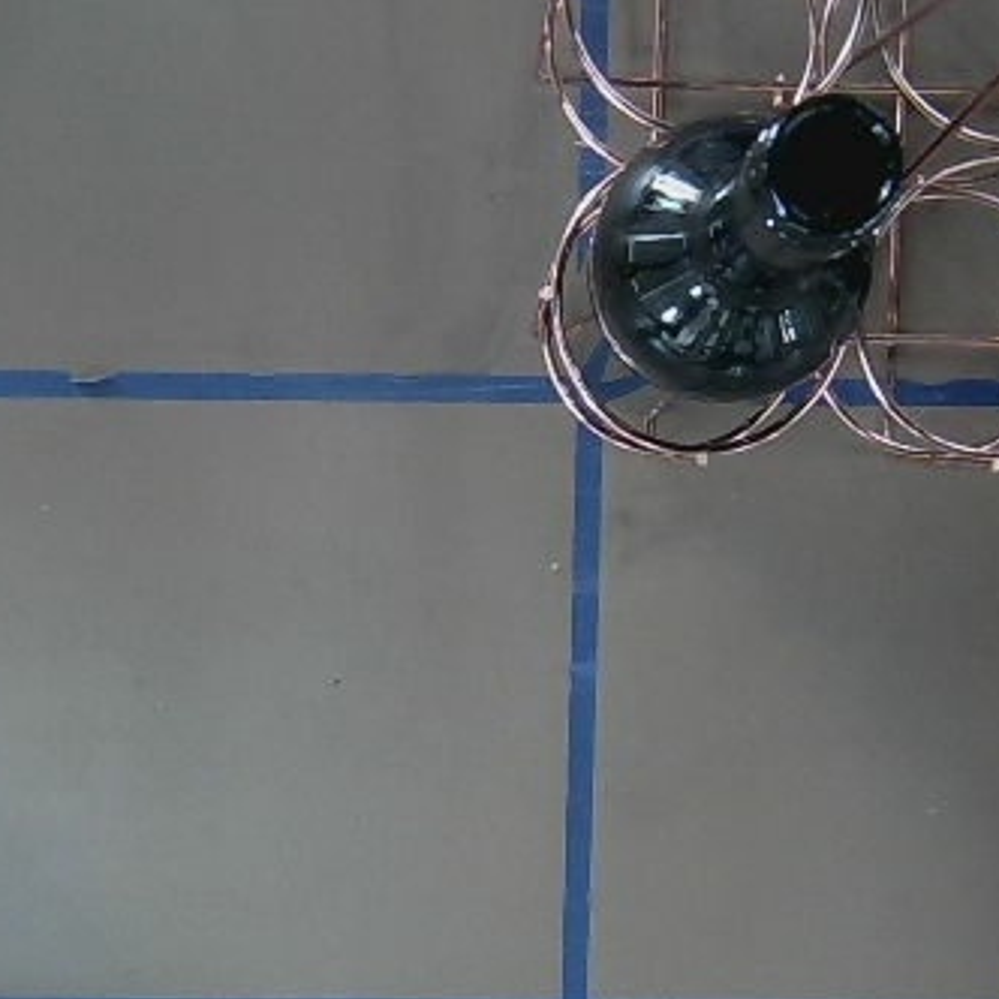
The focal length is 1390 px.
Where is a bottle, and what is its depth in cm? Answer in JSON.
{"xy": [741, 224], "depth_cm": 27.6}
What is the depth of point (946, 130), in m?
0.47
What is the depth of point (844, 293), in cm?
34.4
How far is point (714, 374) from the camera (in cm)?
35.4
